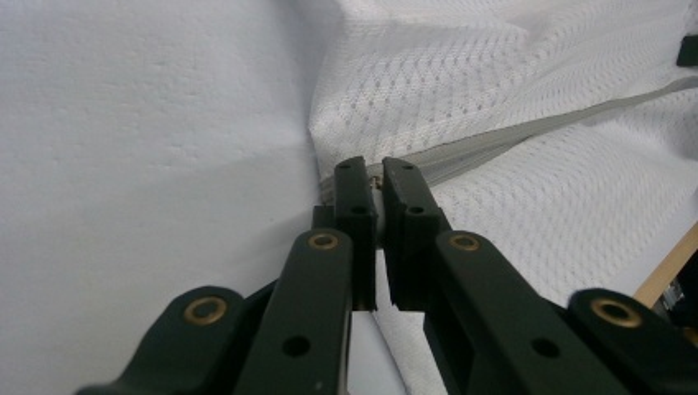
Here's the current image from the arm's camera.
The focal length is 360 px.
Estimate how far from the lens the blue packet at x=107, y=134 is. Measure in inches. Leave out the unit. No blue packet visible.
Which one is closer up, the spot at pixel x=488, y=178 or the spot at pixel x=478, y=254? spot at pixel x=478, y=254
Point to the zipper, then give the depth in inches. x=525, y=127, 7.4 inches
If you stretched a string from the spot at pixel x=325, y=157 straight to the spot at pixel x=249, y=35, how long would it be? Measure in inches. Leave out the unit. 2.0
